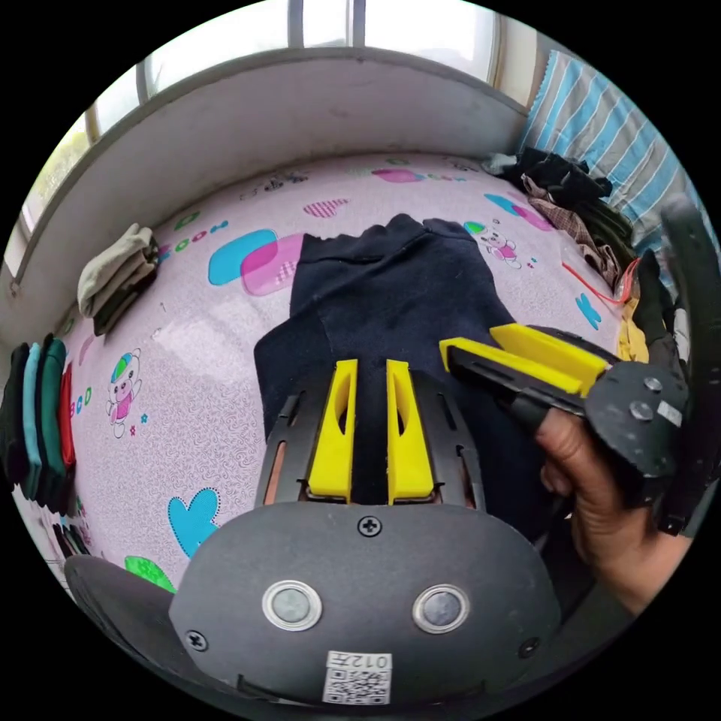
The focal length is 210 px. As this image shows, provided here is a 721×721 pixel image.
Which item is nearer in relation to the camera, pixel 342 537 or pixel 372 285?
pixel 342 537

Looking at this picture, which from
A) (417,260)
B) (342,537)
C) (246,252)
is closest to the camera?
(342,537)

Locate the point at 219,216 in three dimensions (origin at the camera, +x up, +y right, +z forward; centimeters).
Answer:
(41.5, -39.9, 41.7)

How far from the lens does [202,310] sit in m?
0.279

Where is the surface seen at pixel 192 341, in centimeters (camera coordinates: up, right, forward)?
(3.7, -25.7, 25.6)

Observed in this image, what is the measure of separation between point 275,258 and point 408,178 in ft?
1.691

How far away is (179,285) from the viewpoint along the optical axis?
309mm

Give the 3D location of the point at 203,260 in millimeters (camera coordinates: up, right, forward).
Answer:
(220, -335, 335)

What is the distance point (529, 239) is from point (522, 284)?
240mm

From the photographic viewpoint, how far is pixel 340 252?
0.270 m

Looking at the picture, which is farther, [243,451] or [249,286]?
[249,286]

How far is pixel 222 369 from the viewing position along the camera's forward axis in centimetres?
23.9

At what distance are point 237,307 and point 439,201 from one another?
1.728 ft

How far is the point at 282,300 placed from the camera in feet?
0.915

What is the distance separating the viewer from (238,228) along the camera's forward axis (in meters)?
0.375

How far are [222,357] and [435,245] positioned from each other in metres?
0.324

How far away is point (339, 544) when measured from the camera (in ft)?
0.143

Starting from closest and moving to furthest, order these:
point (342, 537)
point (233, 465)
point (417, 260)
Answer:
point (342, 537)
point (233, 465)
point (417, 260)

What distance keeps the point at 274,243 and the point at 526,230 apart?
0.639m

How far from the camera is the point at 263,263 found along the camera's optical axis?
1.033 ft

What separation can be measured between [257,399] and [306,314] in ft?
0.377

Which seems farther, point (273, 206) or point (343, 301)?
point (273, 206)

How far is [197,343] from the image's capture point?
0.255 meters
